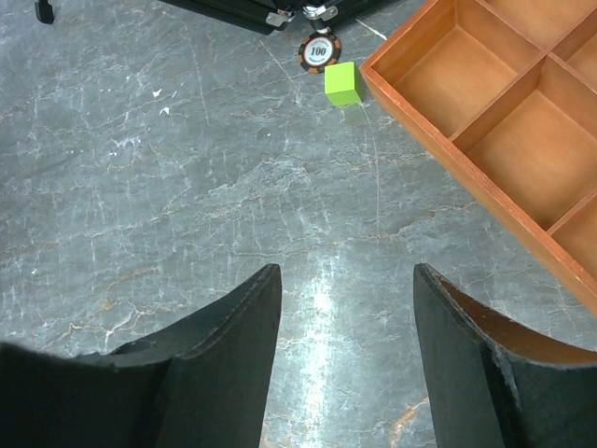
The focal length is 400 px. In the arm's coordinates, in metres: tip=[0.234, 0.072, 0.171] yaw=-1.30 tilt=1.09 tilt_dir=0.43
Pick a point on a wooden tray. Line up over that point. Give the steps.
Wooden tray: at (571, 100)
Going straight down, the gripper lands at: (412, 284)
Error right in the image ≈ 0.114 m
Error up in the image ≈ 0.121 m
Image right, in the arm's axes = (cos(yaw), sin(yaw)) = (cos(-1.30), sin(-1.30)) = (0.267, -0.964)
Image up, in the arm's axes = (-sin(yaw), cos(yaw)) = (0.964, 0.267)
Move = error right × image right + error up × image up = 0.114 × (0.267, -0.964) + 0.121 × (0.964, 0.267) = (0.147, -0.078) m
New position = tip + move = (0.234, 0.072) + (0.147, -0.078) = (0.381, -0.006) m
Length of the move = √(0.147² + (-0.078)²) = 0.166 m
Lined up before moving (within 0.02 m)? 0.166 ≥ 0.02, so no
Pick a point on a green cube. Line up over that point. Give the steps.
Green cube: at (342, 78)
Going straight down, the gripper lands at: (412, 284)
Error right in the image ≈ -0.048 m
Error up in the image ≈ 0.162 m
Image right, in the arm's axes = (cos(yaw), sin(yaw)) = (cos(-1.30), sin(-1.30)) = (0.267, -0.964)
Image up, in the arm's axes = (-sin(yaw), cos(yaw)) = (0.964, 0.267)
Move = error right × image right + error up × image up = -0.048 × (0.267, -0.964) + 0.162 × (0.964, 0.267) = (0.143, 0.090) m
New position = tip + move = (0.234, 0.072) + (0.143, 0.090) = (0.377, 0.162) m
Length of the move = √(0.143² + 0.090²) = 0.169 m
Lined up before moving (within 0.02 m)? 0.169 ≥ 0.02, so no
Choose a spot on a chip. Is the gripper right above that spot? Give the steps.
Chip: at (321, 47)
Going straight down, the gripper lands at: (412, 284)
Error right in the image ≈ -0.074 m
Error up in the image ≈ 0.209 m
Image right, in the arm's axes = (cos(yaw), sin(yaw)) = (cos(-1.30), sin(-1.30)) = (0.267, -0.964)
Image up, in the arm's axes = (-sin(yaw), cos(yaw)) = (0.964, 0.267)
Move = error right × image right + error up × image up = -0.074 × (0.267, -0.964) + 0.209 × (0.964, 0.267) = (0.182, 0.127) m
New position = tip + move = (0.234, 0.072) + (0.182, 0.127) = (0.416, 0.199) m
Length of the move = √(0.182² + 0.127²) = 0.222 m
Lined up (within 0.02 m)? 0.222 ≥ 0.02, so no
